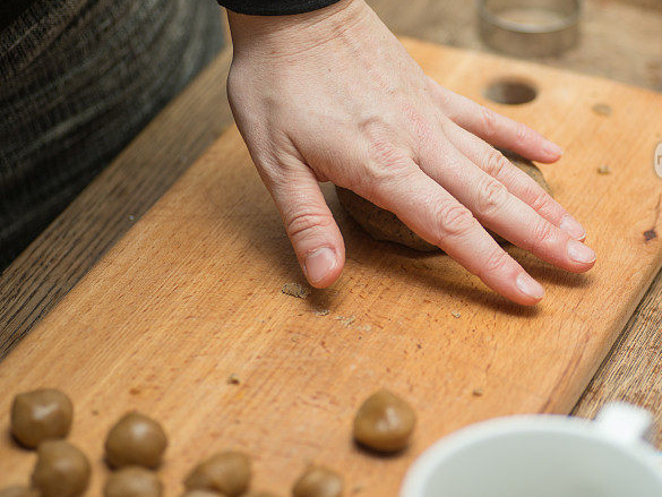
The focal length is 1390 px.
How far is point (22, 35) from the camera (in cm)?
61.3
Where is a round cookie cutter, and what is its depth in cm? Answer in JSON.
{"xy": [529, 16], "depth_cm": 78.6}
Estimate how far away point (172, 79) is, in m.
0.73
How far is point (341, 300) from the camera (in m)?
0.56
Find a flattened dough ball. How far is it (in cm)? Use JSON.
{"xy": [402, 231], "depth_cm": 58.0}
